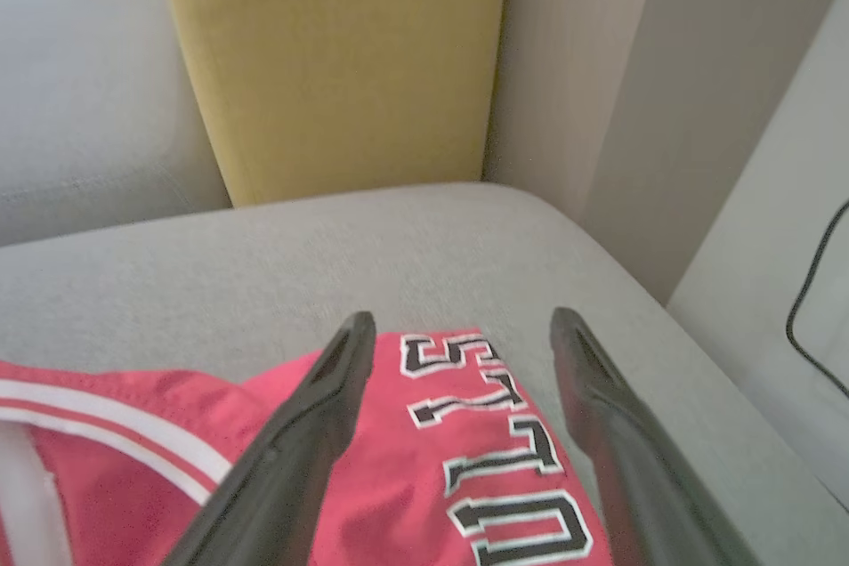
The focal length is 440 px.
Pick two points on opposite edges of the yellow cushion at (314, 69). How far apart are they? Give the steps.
Actual size ≈ 29.8 cm
Edge pixels: (188, 69), (494, 69)
Size in the image = 494 - 188 = 306 px
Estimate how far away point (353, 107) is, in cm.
43.2
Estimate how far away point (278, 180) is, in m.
0.460
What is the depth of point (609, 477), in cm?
7.5
